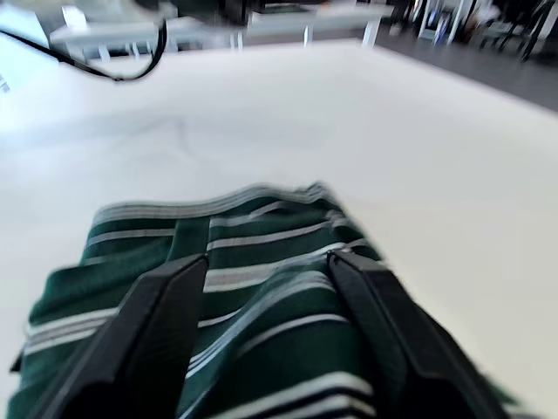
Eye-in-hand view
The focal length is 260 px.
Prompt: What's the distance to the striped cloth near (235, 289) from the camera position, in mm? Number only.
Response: 145

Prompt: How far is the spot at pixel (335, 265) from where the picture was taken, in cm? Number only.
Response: 9.0

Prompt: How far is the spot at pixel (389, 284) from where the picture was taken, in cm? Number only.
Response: 7.0

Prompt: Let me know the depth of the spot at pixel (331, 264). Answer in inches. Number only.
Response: 3.7

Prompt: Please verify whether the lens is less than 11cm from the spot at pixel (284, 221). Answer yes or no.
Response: No

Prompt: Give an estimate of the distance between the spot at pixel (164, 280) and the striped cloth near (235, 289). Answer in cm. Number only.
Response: 7.7

